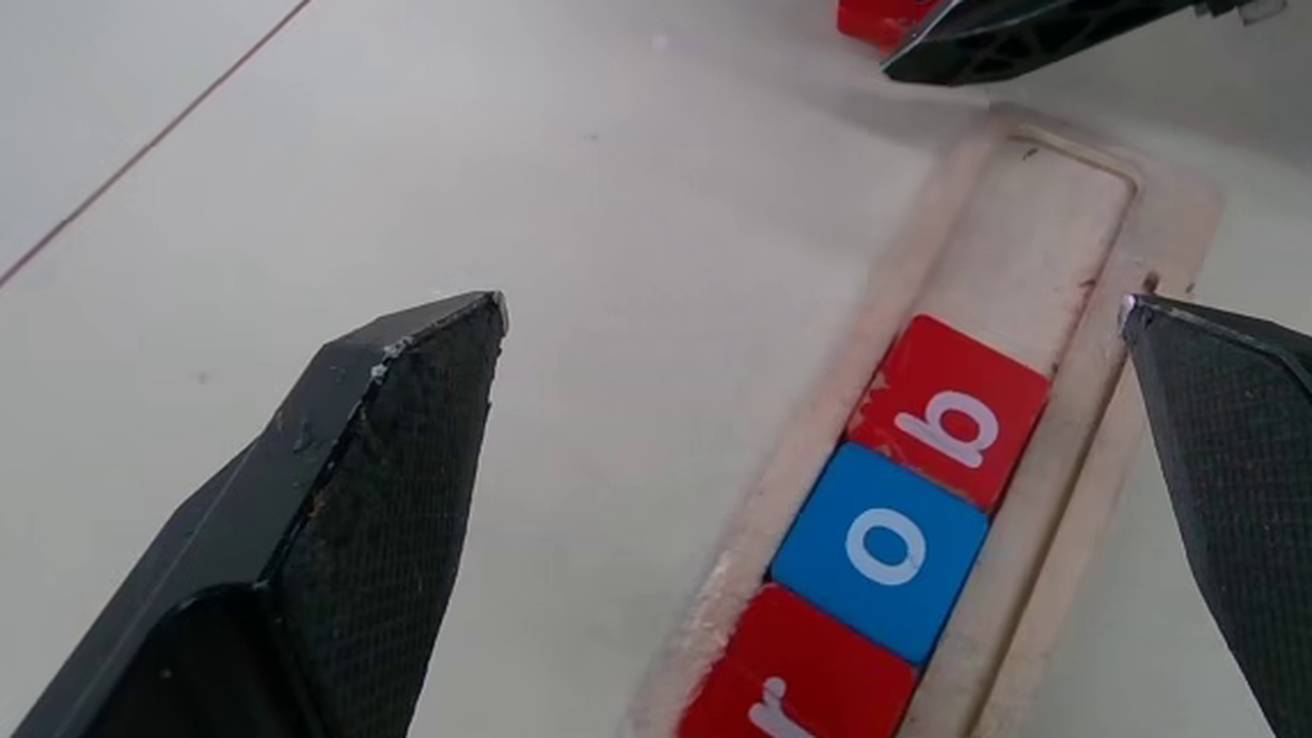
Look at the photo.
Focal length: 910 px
the long narrow light-wood tray range from camera (centimetres):
20.7
estimated depth of the blue block near (882, 544) (centimetres):
16.5
the blue block near (882, 544) breadth (centimetres):
3.1
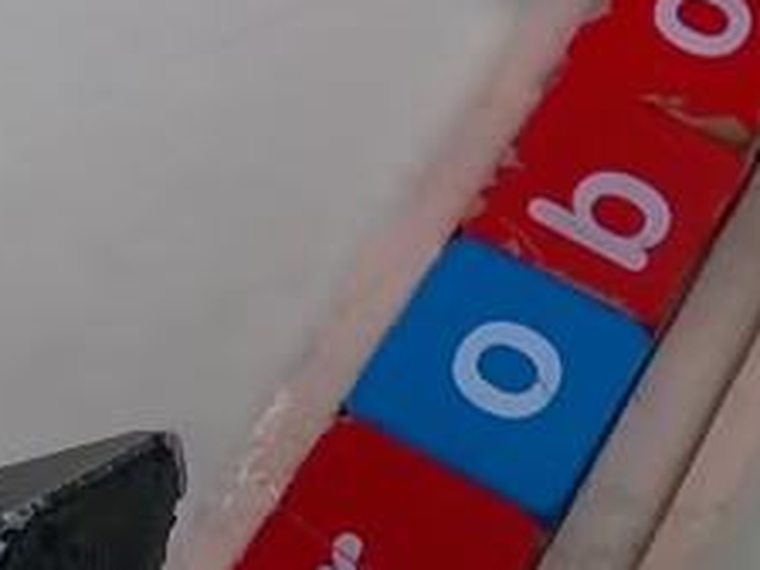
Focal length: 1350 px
the blue block near (507, 371) range from camera (centimetres):
17.6
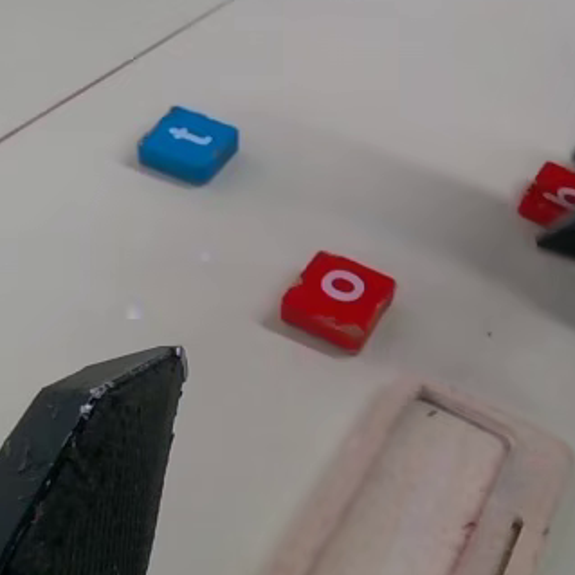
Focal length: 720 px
the blue block near (190, 146) range from camera (centimetres):
28.1
